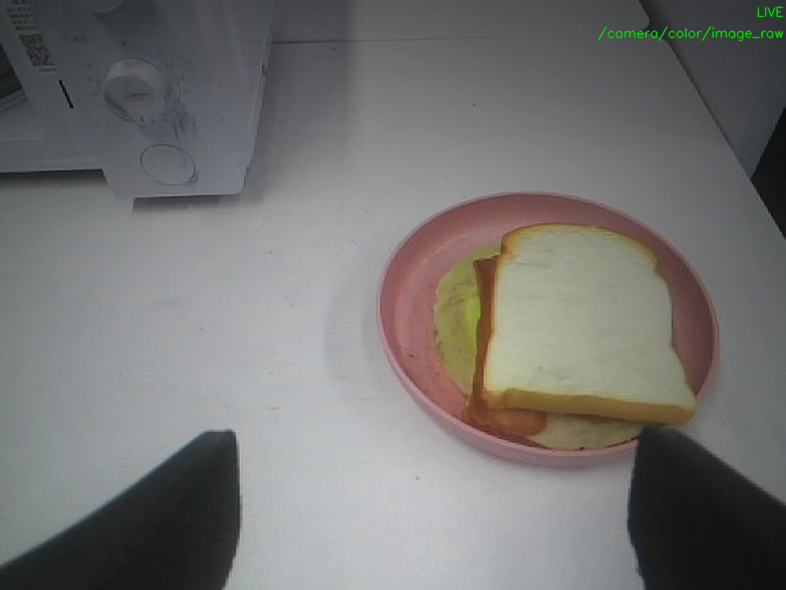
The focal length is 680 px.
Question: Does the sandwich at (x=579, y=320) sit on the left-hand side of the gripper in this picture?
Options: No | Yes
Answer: No

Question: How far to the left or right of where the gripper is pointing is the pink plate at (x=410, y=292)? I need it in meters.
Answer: left by 0.010 m

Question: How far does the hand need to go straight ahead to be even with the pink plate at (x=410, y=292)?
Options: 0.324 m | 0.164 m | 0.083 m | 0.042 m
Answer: 0.324 m

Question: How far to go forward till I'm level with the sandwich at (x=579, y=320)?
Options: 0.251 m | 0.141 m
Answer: 0.251 m

